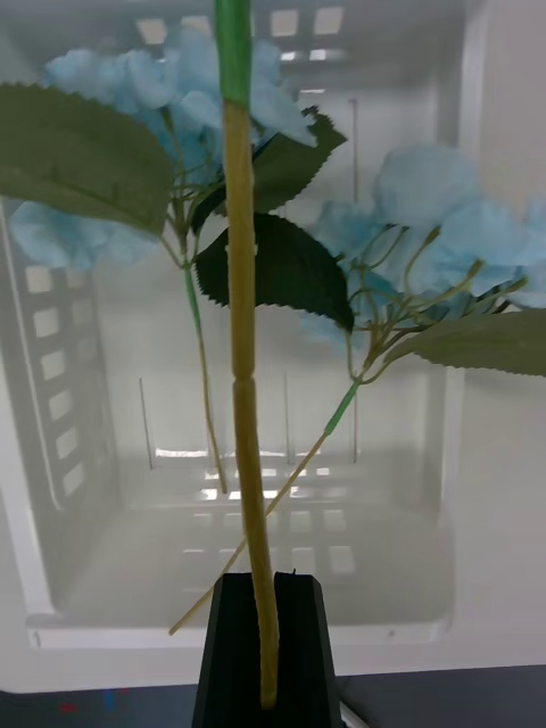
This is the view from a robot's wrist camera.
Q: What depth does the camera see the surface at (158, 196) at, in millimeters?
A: Roughly 208 millimeters from the viewpoint.
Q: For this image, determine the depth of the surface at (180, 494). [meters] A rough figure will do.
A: Looks like 0.35 meters.
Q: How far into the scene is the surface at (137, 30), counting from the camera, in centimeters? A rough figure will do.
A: Approximately 24 centimeters.
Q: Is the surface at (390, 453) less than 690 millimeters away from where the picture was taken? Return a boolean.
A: True
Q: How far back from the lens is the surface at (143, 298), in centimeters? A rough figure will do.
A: Maybe 31 centimeters.
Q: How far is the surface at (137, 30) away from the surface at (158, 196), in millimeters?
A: Estimated: 107 millimeters.
